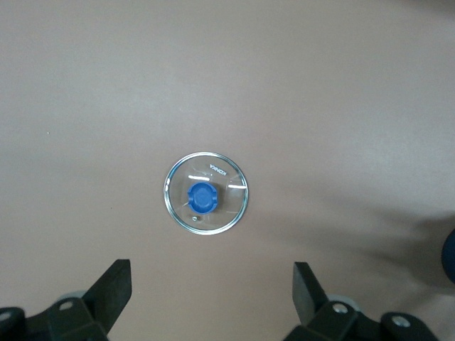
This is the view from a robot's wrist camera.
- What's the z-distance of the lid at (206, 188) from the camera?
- Roughly 518 millimeters from the viewpoint.
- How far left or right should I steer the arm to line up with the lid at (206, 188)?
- Roughly 34 millimeters to the left for the lid at (206, 188).
